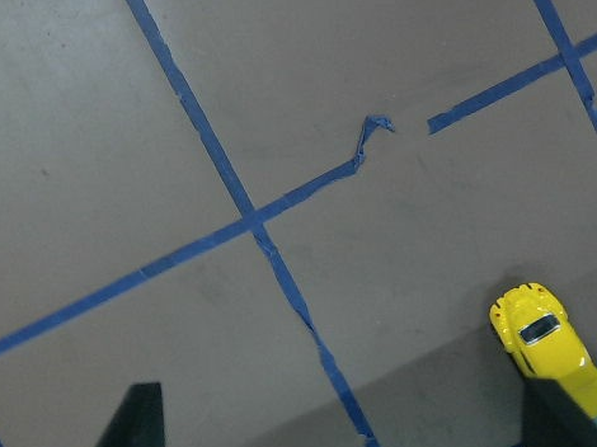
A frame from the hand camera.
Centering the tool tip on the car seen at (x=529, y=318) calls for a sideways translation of 0.140 meters to the right.
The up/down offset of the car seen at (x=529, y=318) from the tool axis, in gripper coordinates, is 0.052 meters down.
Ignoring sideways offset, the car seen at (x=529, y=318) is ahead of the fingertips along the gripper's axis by 0.222 meters.
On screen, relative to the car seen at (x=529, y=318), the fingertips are lower.
